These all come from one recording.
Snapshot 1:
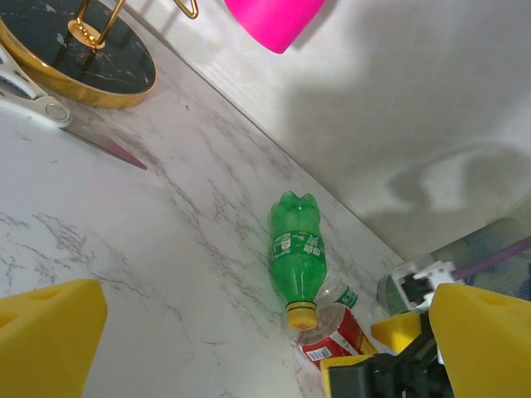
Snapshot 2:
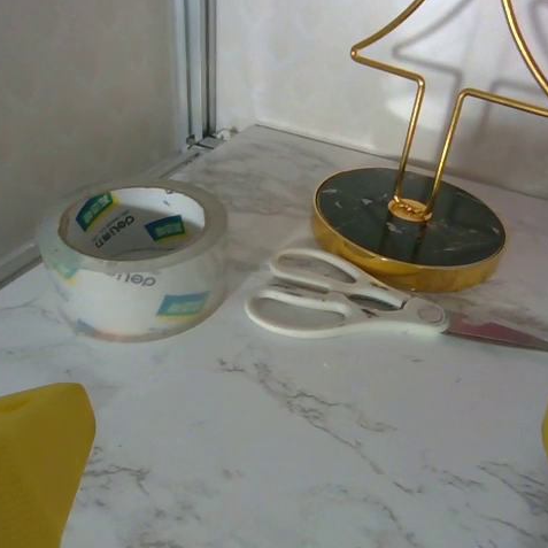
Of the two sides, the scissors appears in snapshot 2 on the right.
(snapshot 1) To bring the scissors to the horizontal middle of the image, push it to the right.
